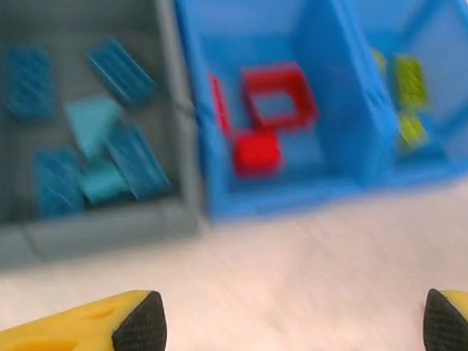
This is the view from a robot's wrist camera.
Distance from the end of the fingers to the blue bin at [308, 198], please. Measure in millimetres.
Estimated at 290 mm.
What left-right shift would put the TCP in line with the grey bin at [66, 229] in millimetres?
Just about 163 mm left.
State whether the light blues at [100, 120] appears left or right of the gripper.
From what I can see, left.
would 120 mm of forward travel leave the gripper short of the grey bin at [66, 229]
True or false?
True
Along the line the hand is pointing, how far ahead of the fingertips does the light blues at [100, 120] lie in millimetres?
286 mm.
